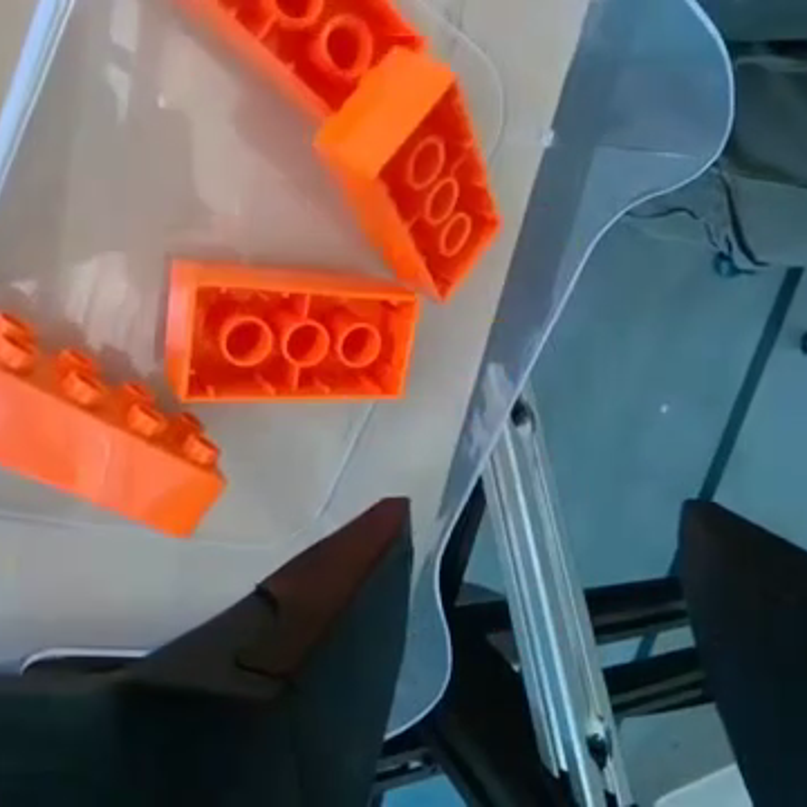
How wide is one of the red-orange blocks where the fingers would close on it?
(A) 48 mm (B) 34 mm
B
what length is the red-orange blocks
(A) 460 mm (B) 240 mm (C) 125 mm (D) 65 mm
D
